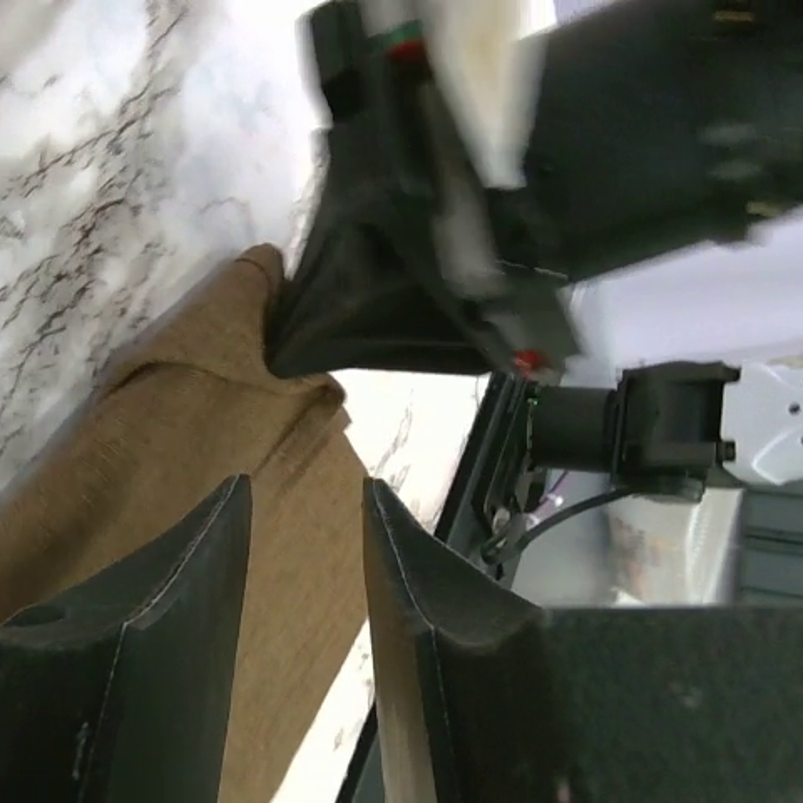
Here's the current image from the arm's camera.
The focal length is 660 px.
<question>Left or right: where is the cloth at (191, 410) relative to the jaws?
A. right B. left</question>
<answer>B.</answer>
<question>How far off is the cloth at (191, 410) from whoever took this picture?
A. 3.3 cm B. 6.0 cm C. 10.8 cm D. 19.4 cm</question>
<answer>D.</answer>
